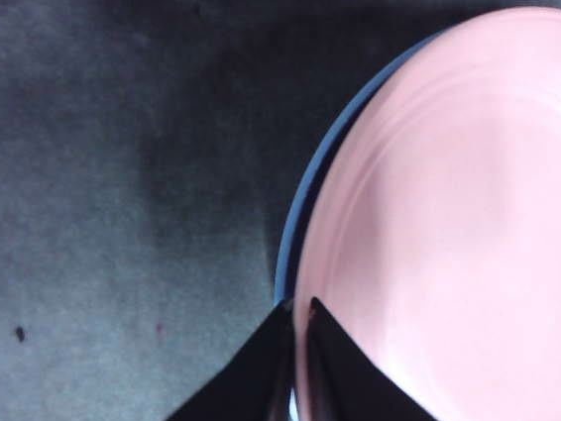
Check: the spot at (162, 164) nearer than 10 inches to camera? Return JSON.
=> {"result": true}
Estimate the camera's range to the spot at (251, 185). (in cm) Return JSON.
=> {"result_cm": 16}
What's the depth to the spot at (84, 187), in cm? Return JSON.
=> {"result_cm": 15}
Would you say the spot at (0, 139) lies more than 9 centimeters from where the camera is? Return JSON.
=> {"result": true}
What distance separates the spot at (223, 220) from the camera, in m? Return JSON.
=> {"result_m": 0.16}
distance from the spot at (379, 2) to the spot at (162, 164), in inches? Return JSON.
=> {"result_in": 4}
